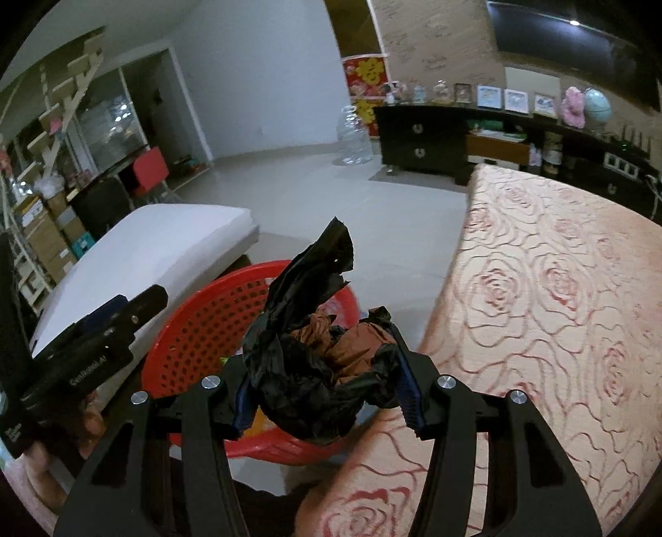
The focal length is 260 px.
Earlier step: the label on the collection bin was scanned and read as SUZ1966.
### What's the 3D distance the dark TV cabinet at pixel <476, 140> to the surface at <157, 245>, in cm? Just the number.
139.3

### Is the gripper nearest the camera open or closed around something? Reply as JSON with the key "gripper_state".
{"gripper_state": "closed around something"}

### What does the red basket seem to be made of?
It seems to be made of plastic.

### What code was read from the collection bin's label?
SUZ1966

### Find which of the surface at <128, 218> and the dark TV cabinet at pixel <476, 140> lies farther from the camera.
dark TV cabinet at pixel <476, 140>

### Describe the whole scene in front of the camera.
A gripper holds a crumpled black bag with brown material inside, above a red basket in a living room. A rose-patterned covered surface is on the right and a white-covered one is on the left. Behind them are a pale shiny floor, a dark cabinet with framed pictures and ornaments on top, and a wall-mounted screen.

